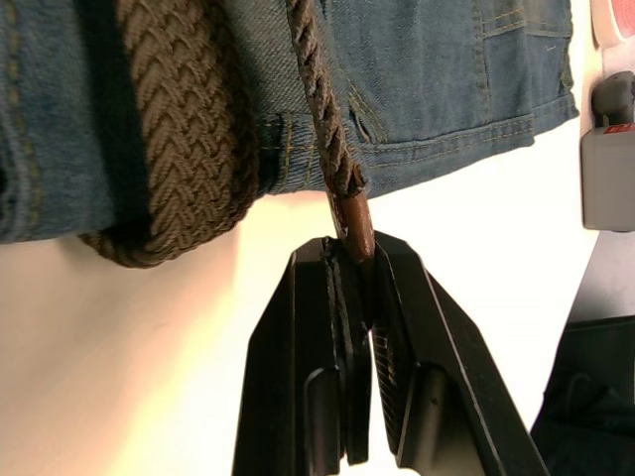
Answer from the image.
Q1. the depth at the surface at column 54, row 89? Reply in plain English.
A1. The surface at column 54, row 89 sits about 9.3 centimeters away.

Q2. the depth at the surface at column 279, row 80? Reply in plain English.
A2. The surface at column 279, row 80 sits about 13.4 centimeters away.

Q3. the depth at the surface at column 115, row 362? Reply in plain English.
A3. The surface at column 115, row 362 sits about 12.6 centimeters away.

Q4. the depth at the surface at column 184, row 157? Reply in plain English.
A4. The surface at column 184, row 157 sits about 10.9 centimeters away.

Q5. the depth at the surface at column 94, row 78? Reply in plain English.
A5. The surface at column 94, row 78 sits about 9.9 centimeters away.

Q6. the depth at the surface at column 17, row 180? Reply in plain English.
A6. The surface at column 17, row 180 sits about 8.7 centimeters away.

Q7. Give the depth of the surface at column 190, row 32 relative to the camera. Reply in plain English.
A7. Estimated at 11.0 centimeters.

